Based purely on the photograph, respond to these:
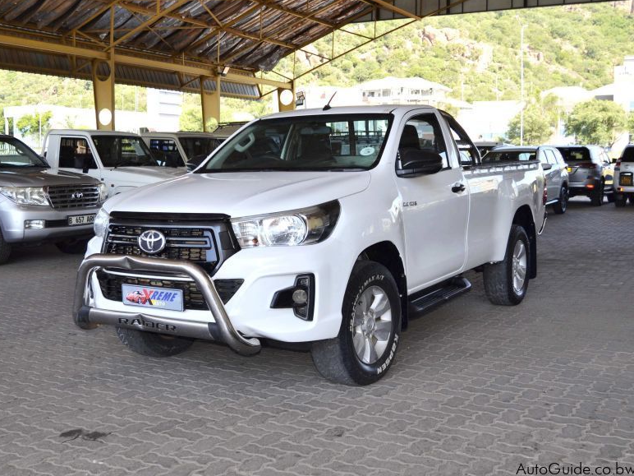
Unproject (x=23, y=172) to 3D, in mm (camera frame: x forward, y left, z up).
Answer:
(11108, 4283, 958)

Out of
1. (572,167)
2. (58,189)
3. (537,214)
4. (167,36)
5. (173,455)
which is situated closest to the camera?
(173,455)

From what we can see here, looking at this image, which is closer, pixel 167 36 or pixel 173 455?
pixel 173 455

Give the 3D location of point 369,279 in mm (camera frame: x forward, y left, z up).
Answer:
(4871, -339, -268)

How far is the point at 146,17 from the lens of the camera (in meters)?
25.7

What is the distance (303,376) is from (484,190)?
254 centimetres

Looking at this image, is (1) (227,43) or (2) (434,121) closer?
(2) (434,121)

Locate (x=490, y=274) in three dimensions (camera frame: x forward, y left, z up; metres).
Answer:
(7.42, -1.69, -0.35)

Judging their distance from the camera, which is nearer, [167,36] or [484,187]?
[484,187]

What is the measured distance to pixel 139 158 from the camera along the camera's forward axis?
44.0 feet

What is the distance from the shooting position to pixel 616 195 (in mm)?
20776

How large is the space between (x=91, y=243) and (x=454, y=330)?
3.19 m

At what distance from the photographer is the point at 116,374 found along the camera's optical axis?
5.42 m

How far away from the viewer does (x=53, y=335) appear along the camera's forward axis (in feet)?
21.6

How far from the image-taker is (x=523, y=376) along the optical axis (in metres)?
5.26

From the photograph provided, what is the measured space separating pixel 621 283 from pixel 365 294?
17.4 ft

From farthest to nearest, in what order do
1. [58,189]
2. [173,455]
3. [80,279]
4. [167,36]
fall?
[167,36]
[58,189]
[80,279]
[173,455]

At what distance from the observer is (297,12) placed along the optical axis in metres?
28.2

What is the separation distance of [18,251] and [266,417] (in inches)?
363

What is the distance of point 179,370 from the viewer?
18.0 feet

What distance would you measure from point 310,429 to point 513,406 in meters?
1.28

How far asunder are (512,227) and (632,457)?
148 inches

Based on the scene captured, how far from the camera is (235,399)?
4.85 metres
